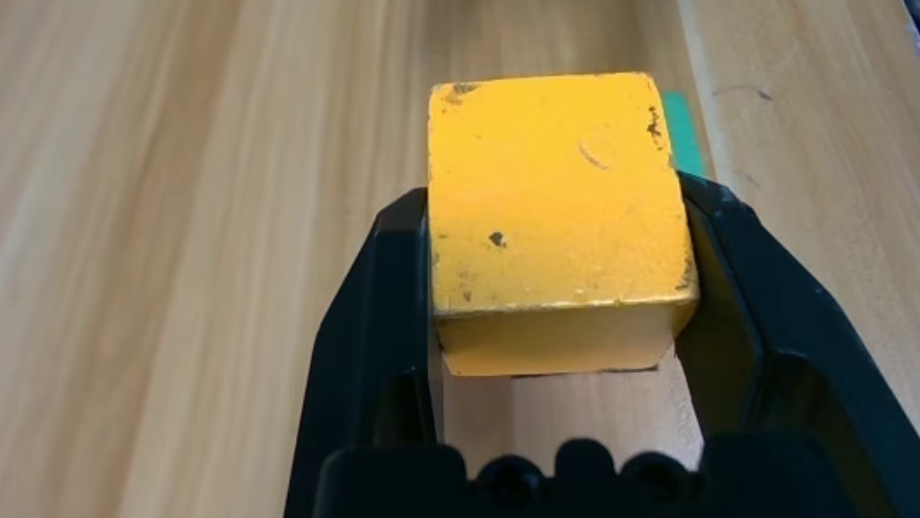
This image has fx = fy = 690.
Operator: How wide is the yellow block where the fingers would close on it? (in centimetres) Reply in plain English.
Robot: About 4.0 cm across.
